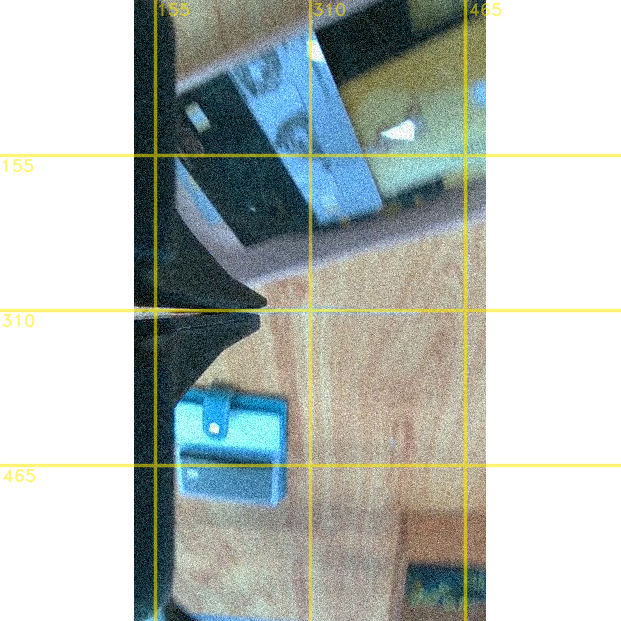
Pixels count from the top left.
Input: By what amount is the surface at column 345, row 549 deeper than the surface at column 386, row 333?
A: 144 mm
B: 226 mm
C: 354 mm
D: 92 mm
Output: B
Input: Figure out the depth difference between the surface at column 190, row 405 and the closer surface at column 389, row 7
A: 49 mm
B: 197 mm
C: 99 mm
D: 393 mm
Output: B
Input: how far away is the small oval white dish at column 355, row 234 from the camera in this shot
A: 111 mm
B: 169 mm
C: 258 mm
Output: C
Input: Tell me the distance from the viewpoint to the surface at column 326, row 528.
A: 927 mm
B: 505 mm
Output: B
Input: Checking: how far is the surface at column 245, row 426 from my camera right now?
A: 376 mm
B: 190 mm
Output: A
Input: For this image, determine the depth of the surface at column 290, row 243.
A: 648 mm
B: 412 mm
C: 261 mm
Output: C
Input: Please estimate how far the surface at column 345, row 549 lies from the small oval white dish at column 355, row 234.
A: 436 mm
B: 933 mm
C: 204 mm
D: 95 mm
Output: A
